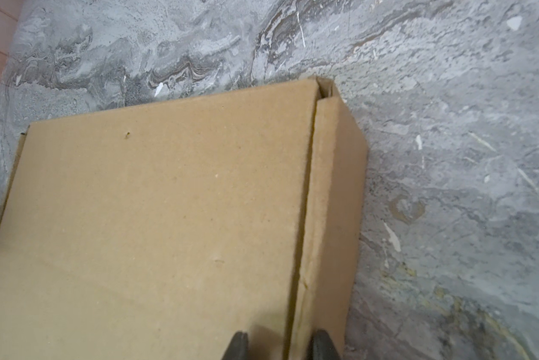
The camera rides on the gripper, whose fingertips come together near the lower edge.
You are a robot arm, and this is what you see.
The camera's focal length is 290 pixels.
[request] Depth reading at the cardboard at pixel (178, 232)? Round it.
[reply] About 0.13 m
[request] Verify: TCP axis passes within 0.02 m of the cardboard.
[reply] No
